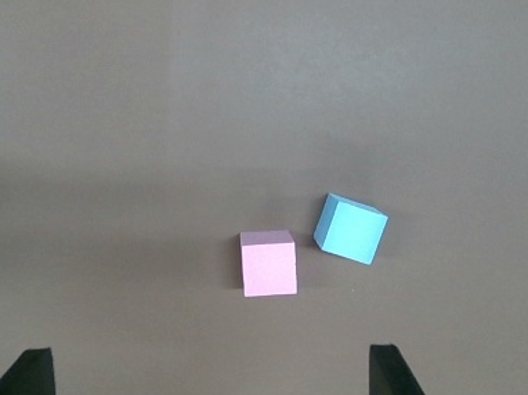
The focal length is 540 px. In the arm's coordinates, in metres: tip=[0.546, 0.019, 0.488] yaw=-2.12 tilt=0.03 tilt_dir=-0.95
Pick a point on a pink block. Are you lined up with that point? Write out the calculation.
Pink block: pixel (267, 252)
Where the gripper would land: (230, 175)
Error right in the image ~ 0.042 m
Error up in the image ~ -0.081 m
Image right, in the arm's axes = (cos(yaw), sin(yaw)) = (cos(-2.12), sin(-2.12)) = (-0.522, -0.853)
Image up, in the arm's axes = (-sin(yaw), cos(yaw)) = (0.853, -0.522)
Move = error right * image right + error up * image up = 0.042 * (-0.522, -0.853) + (-0.081) * (0.853, -0.522) = (-0.091, 0.006) m
Goal = tip + move = (0.546, 0.019) + (-0.091, 0.006) = (0.455, 0.025) m
Distance to move = sqrt((-0.091)**2 + 0.006**2) = 0.091 m
Lined up (within 0.02 m)? 0.091 >= 0.02, so no
